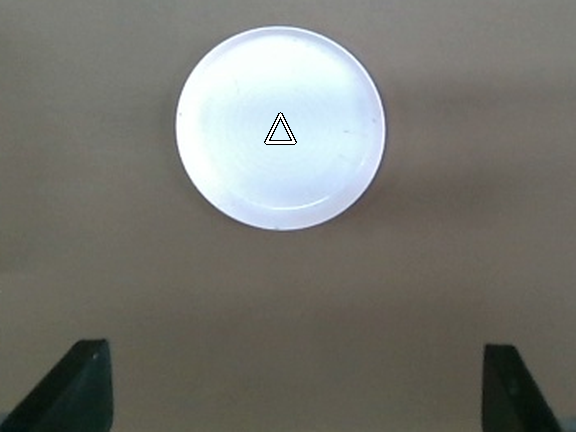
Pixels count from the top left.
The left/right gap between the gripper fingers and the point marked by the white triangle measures 4.5 centimeters to the left.
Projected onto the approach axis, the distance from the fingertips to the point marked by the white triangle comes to 41.8 centimeters.
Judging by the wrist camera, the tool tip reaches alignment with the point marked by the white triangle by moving up.
